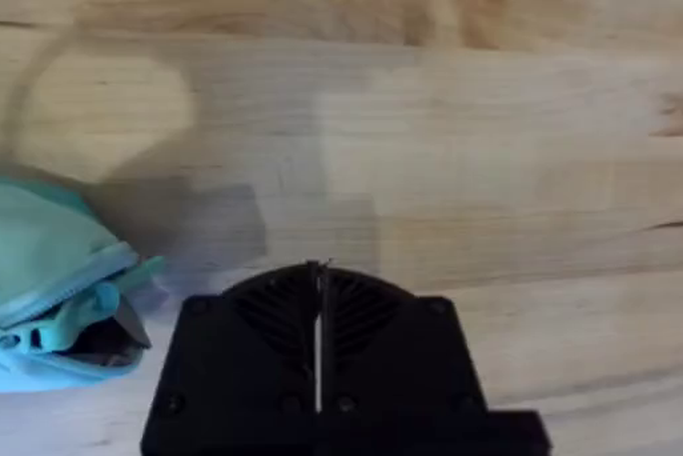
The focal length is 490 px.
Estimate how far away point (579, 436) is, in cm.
36.5
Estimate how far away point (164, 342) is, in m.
0.257
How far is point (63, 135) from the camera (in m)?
0.217
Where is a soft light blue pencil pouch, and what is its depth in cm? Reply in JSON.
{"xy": [12, 275], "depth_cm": 15.5}
